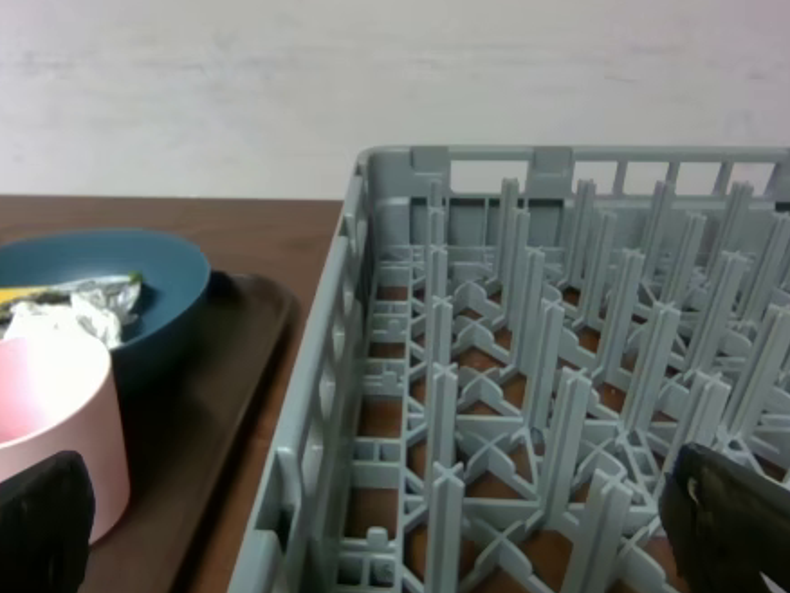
(1) Would the fingertips undershoot the pink cup at (18, 404) if the gripper advanced 11 cm? Reply YES or NO.
Solution: YES
(2) are the fingers sitting to the left of the pink cup at (18, 404)? Reply YES or NO.
Solution: NO
